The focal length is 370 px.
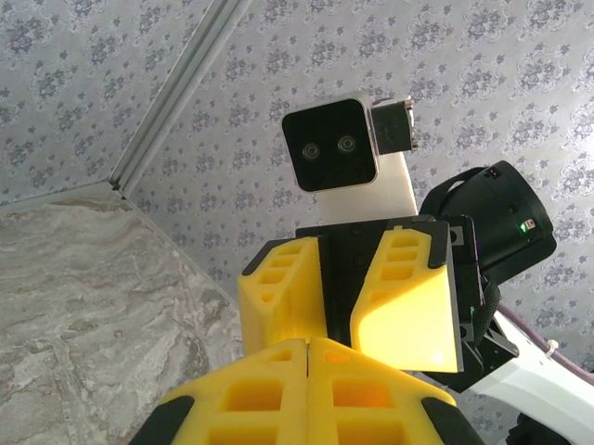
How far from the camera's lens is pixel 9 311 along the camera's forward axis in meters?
0.48

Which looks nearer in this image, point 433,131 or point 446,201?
point 446,201

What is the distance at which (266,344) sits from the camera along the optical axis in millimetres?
111

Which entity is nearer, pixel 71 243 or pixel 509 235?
pixel 509 235

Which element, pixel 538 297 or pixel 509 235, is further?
pixel 538 297

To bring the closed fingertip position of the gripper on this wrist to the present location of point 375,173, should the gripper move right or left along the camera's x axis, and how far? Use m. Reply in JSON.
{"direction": "right", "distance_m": 0.034}

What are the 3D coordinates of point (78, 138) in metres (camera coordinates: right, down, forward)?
(-0.392, -0.149, 0.634)

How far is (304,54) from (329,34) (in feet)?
0.18

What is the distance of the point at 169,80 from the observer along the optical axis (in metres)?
0.71

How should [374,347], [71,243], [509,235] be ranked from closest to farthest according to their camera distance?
[374,347] → [509,235] → [71,243]

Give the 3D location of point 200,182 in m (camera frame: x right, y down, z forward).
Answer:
(-0.223, -0.090, 0.799)

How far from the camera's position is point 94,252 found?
636 mm

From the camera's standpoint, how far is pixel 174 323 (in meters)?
0.64

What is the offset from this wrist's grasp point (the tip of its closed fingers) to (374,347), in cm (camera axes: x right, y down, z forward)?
(1.9, 0.0, 0.9)

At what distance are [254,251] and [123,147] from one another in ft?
1.17

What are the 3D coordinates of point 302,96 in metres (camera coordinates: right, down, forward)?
(0.001, -0.237, 0.683)

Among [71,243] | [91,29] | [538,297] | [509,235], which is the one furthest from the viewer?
[538,297]

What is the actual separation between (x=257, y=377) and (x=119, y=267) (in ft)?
2.17

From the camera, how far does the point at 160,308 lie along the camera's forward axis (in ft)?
2.12

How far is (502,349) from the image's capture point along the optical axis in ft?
0.88

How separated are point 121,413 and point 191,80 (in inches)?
23.21

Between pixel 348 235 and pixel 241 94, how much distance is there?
61.0cm

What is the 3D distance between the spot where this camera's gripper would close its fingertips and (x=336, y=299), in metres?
0.09

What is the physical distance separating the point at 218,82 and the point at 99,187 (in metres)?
0.34

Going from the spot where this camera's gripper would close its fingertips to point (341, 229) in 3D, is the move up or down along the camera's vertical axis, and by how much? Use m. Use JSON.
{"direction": "up", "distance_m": 0.032}

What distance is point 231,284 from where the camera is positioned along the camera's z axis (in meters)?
0.86

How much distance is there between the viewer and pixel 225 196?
2.598 feet
